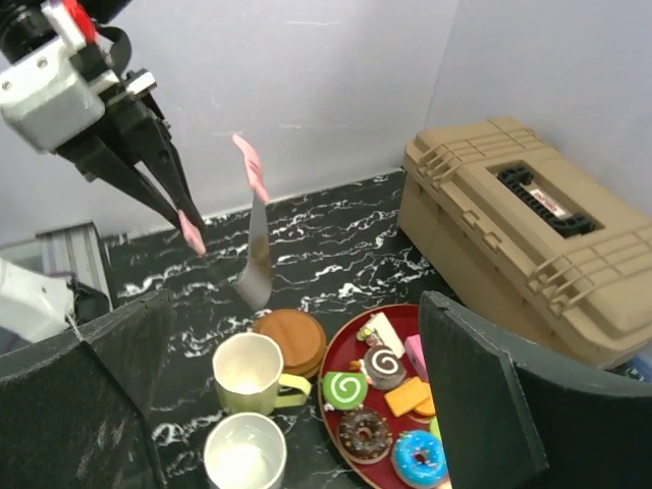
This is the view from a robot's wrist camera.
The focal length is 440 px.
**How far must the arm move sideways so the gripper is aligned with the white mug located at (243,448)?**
Close to 70 mm left.

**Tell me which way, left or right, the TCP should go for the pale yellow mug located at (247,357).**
left

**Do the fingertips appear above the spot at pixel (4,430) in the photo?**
Yes.

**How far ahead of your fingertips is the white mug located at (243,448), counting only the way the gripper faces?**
About 61 mm, forward only.

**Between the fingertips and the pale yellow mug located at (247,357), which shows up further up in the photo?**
The fingertips are further up in the photo.

